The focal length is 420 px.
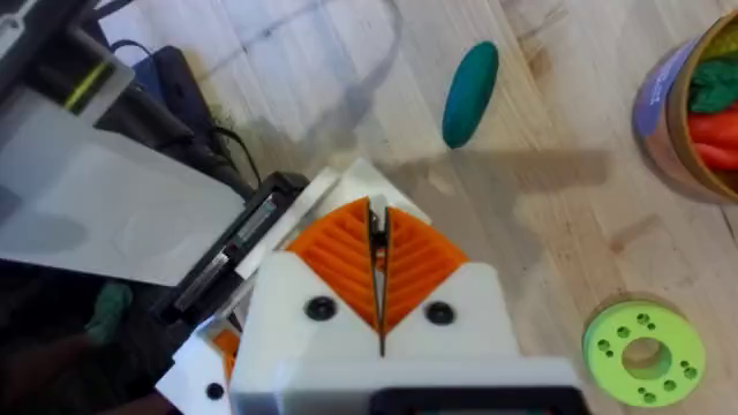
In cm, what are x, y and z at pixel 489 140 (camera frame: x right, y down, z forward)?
(10.3, -5.5, 37.6)

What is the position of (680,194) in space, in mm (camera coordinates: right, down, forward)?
(257, -6, 352)

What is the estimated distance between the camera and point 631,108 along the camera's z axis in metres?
0.35

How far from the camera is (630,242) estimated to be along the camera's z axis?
36.2 centimetres

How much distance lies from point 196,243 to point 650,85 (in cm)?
33.6

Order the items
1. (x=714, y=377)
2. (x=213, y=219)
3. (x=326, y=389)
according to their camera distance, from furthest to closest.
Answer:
(x=714, y=377) > (x=213, y=219) > (x=326, y=389)

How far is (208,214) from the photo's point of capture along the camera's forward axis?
7.90 inches

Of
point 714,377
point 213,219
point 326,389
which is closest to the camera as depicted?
point 326,389

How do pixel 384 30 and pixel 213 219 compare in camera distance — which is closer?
pixel 213 219

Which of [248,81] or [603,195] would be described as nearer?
[603,195]

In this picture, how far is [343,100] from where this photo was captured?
396 mm

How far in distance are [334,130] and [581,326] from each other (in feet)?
0.94

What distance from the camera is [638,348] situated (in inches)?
14.48

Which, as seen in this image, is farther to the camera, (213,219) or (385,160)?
(385,160)

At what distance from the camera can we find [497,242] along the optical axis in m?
0.38

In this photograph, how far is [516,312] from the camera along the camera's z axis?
0.38 m

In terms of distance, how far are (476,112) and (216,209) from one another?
0.23 m

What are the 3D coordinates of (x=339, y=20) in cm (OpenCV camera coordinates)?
(-3.2, -16.9, 39.0)

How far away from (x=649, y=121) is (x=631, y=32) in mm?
90

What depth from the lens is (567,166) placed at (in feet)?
1.20

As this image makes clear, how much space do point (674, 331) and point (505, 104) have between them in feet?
0.77

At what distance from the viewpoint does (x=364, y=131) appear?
395mm

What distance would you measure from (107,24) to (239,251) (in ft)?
1.20
